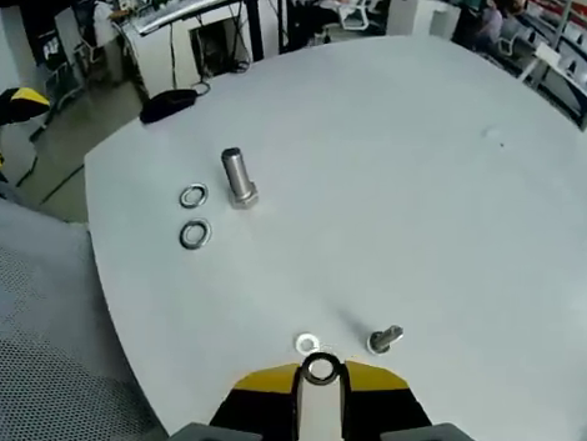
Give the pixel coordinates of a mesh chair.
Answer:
(15,359)

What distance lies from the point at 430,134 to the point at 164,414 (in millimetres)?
467

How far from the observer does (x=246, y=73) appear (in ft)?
1.571

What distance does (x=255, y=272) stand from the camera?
0.764ft

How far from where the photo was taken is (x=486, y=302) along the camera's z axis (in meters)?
0.199

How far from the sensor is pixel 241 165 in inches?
9.32

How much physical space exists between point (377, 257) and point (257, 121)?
25.6cm

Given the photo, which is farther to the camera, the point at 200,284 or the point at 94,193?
the point at 94,193

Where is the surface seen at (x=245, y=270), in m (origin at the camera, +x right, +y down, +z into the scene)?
(-0.044, 0.045, 0.235)

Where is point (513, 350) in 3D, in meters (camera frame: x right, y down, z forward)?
(0.216, 0.122, 0.167)

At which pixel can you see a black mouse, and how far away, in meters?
(167,100), 0.396 meters

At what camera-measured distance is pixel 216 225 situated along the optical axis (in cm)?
26.5

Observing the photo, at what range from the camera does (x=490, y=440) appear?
0.121 m

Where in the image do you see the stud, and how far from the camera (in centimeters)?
[236,178], 24.5 centimeters

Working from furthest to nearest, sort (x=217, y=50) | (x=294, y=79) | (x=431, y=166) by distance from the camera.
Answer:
(x=217, y=50)
(x=294, y=79)
(x=431, y=166)

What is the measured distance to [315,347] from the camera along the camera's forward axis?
0.192m

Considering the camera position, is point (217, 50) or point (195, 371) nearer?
point (195, 371)

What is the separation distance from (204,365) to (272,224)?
148mm

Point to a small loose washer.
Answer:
(306, 342)

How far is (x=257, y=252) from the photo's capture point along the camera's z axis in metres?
0.245

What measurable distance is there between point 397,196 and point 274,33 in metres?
2.079
